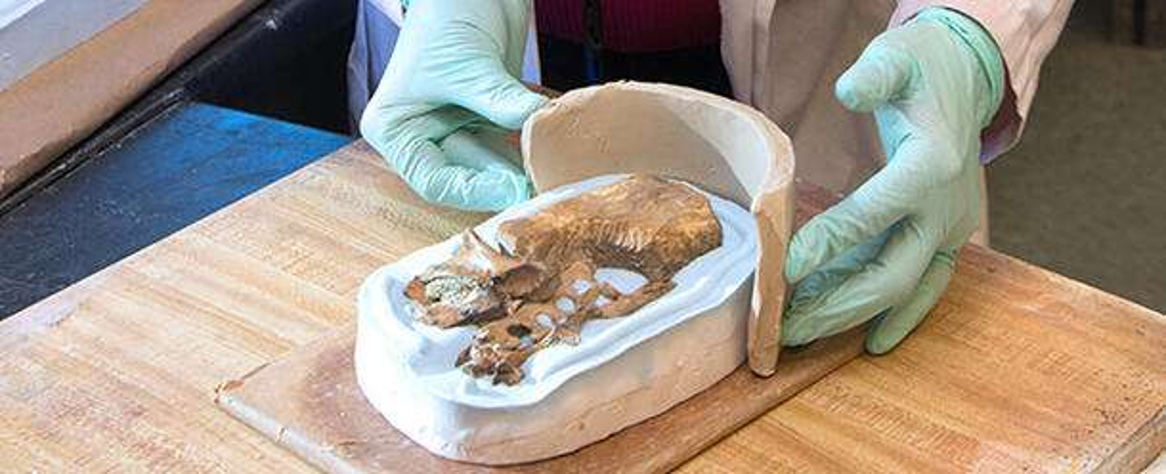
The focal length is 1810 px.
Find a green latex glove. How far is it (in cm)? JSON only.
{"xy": [908, 192], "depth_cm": 94.6}
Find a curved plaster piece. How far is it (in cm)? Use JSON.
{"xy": [683, 155], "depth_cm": 103.0}
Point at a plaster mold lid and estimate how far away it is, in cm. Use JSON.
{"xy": [555, 373], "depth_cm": 89.1}
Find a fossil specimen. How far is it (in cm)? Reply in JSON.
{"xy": [562, 270], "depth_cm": 96.1}
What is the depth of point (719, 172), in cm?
102.7
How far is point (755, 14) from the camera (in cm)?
116.7
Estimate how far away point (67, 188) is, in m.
1.18
